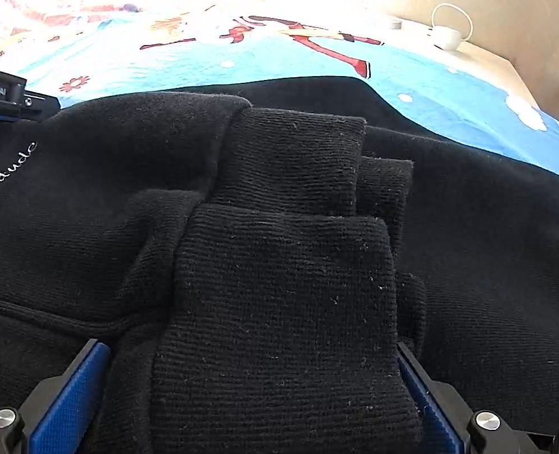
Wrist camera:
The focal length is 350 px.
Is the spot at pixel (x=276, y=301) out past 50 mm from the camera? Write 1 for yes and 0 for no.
1
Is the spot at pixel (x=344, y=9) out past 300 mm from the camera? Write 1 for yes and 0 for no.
1
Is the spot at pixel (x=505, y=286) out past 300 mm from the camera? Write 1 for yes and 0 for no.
0
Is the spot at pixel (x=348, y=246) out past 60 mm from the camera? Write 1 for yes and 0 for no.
1
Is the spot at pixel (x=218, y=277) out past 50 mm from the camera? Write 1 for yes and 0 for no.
1
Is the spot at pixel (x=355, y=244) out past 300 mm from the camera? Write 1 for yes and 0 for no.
0
